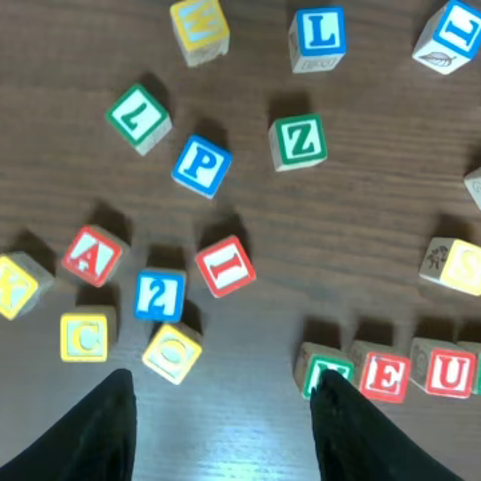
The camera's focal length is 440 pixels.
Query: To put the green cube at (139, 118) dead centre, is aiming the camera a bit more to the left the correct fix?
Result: yes
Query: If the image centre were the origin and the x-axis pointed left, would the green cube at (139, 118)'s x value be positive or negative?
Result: positive
